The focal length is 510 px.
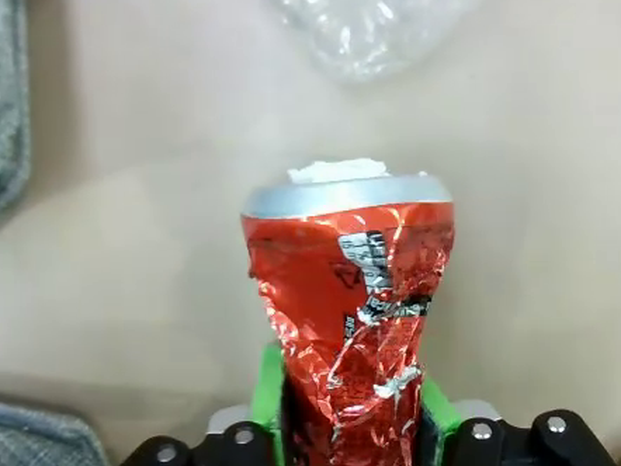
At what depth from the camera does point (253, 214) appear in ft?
0.366

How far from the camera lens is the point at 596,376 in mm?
153

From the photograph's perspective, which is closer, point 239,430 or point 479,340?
point 239,430

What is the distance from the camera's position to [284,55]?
0.465 feet

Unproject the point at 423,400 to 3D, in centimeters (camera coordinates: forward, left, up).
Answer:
(12.5, -2.9, -4.3)

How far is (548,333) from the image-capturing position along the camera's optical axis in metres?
0.152

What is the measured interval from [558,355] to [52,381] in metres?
0.183

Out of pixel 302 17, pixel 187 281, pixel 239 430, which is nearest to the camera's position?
pixel 239 430

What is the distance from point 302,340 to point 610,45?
12.6 cm

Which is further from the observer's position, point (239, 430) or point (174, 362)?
point (174, 362)

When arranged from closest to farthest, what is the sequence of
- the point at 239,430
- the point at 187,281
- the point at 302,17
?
the point at 239,430, the point at 302,17, the point at 187,281

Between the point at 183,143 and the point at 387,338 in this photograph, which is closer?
the point at 387,338

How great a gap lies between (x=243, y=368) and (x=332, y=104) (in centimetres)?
8.8

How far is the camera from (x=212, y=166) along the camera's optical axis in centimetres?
15.1

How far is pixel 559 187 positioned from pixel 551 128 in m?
0.018

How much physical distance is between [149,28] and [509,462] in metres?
0.154

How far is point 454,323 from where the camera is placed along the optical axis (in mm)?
154

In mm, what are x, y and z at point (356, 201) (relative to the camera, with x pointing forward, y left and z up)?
(106, -9, 7)

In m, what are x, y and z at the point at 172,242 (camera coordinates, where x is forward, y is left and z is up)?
(0.157, 0.043, -0.003)

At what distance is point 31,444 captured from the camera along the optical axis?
0.150 metres

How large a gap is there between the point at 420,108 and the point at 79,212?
11.2 centimetres

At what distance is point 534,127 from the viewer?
13.9cm

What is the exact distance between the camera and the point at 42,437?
0.156 meters
